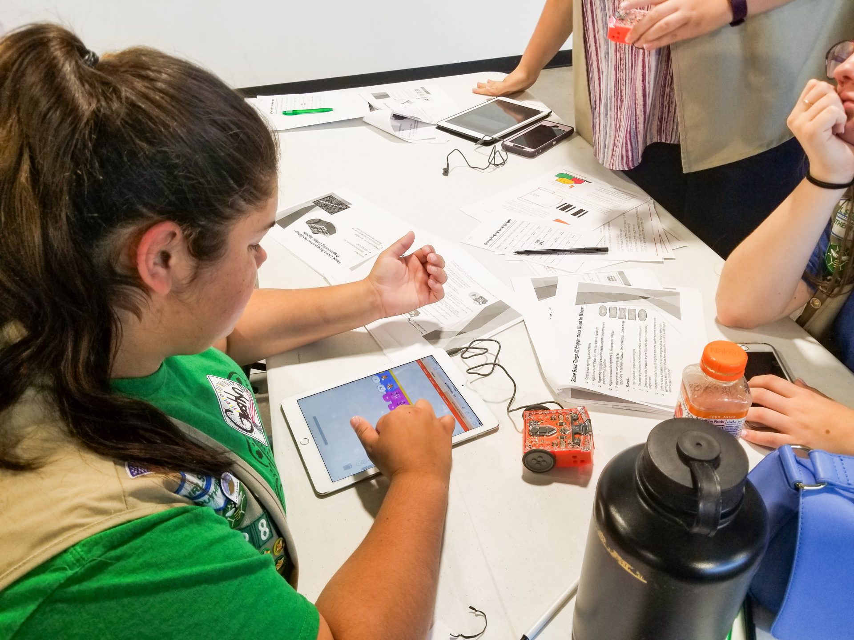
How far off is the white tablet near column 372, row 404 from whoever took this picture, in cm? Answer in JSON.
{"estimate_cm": 88.6}
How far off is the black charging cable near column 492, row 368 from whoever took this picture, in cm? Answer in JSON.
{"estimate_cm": 93.0}
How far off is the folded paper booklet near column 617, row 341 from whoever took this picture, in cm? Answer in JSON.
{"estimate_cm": 93.9}
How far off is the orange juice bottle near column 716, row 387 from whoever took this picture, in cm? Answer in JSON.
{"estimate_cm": 77.8}
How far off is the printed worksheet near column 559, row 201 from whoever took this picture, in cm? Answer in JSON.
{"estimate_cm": 121.5}
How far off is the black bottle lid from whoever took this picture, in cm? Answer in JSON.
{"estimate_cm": 55.9}
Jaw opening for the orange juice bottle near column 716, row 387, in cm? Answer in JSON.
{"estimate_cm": 6.1}
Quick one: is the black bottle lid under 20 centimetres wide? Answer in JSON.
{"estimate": true}
